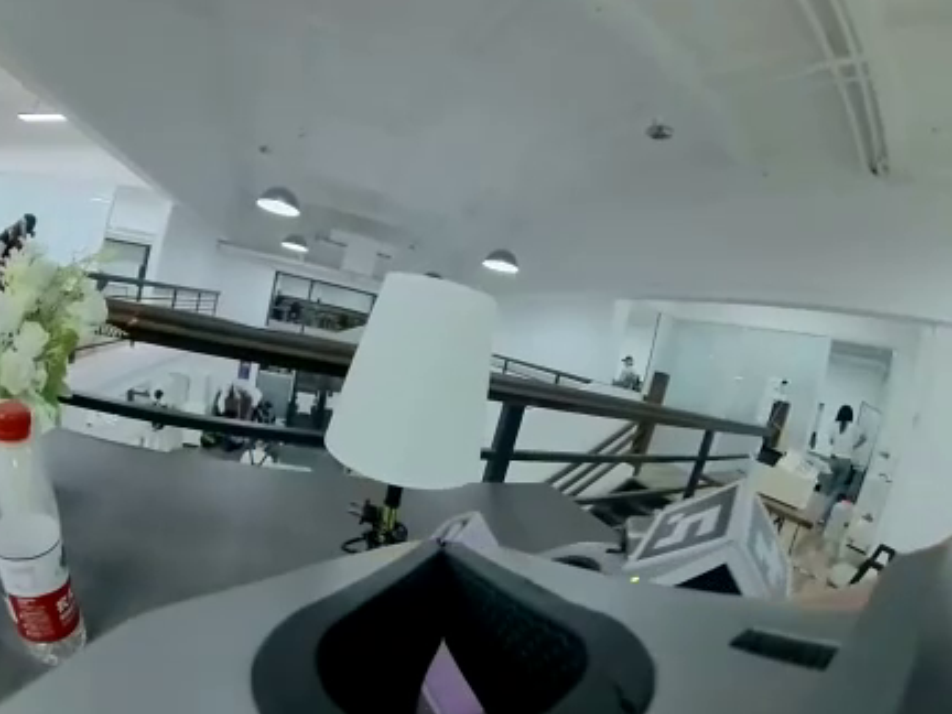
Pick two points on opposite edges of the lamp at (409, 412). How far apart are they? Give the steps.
True size ≈ 13.6 cm
Edge pixels: (335, 403), (484, 422)
Size in the image = √((484 − 335)² + (422 − 403)²) = 150 px
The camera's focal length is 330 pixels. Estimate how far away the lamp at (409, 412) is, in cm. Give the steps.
Depth = focal length × true size / size in the image = 330 × 13.6 / 150 = 29.9 cm
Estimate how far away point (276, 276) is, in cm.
634.5
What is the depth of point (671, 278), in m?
3.289
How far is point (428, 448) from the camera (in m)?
0.270
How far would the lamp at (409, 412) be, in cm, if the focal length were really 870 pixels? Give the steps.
Depth = focal length × true size / size in the image = 870 × 13.6 / 150 = 78.9 cm
